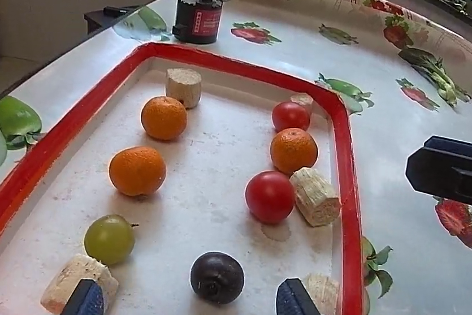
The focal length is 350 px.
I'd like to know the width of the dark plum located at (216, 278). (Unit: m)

about 0.028 m

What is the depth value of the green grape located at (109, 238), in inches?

about 7.0 in

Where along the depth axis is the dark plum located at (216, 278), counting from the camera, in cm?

about 16.9 cm

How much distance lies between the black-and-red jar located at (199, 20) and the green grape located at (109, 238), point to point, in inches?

about 12.9 in

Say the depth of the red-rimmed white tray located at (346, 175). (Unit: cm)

about 24.4 cm

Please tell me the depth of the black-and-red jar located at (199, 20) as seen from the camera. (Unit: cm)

about 39.4 cm

